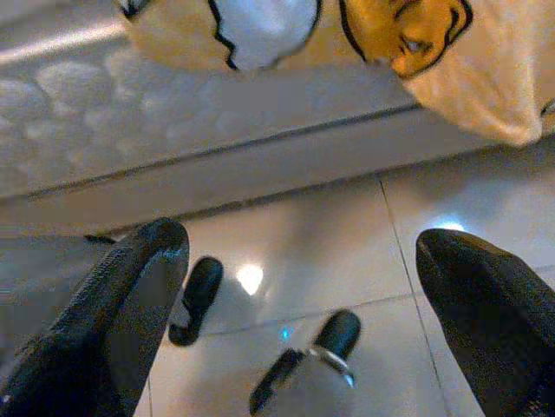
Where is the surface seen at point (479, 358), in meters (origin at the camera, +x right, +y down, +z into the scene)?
(0.044, 0.032, 0.076)

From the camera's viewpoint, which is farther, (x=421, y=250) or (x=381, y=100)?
(x=381, y=100)

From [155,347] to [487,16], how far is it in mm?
332

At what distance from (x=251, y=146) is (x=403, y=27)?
10.86 inches

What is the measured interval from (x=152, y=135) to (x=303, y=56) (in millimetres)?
228

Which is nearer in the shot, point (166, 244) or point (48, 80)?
point (166, 244)

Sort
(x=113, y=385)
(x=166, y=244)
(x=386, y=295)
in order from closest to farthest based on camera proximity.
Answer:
1. (x=113, y=385)
2. (x=166, y=244)
3. (x=386, y=295)

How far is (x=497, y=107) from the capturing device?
34.8cm

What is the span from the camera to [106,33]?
0.999ft

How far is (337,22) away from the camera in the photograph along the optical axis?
310 mm

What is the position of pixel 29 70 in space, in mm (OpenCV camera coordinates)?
(-234, -130, 333)

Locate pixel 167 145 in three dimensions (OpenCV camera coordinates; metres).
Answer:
(-0.152, -0.087, 0.491)

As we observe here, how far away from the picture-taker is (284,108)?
451 millimetres

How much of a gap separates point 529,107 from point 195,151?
1.336 ft

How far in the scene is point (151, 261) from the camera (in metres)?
0.077

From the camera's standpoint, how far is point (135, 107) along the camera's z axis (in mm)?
401

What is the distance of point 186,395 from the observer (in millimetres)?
696

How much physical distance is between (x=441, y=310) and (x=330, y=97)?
391 mm

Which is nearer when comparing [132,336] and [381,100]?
[132,336]

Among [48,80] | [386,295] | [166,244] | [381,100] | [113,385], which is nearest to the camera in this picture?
[113,385]

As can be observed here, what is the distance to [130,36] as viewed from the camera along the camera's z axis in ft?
1.011

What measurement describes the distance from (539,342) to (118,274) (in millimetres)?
78

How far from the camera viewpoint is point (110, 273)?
71 mm
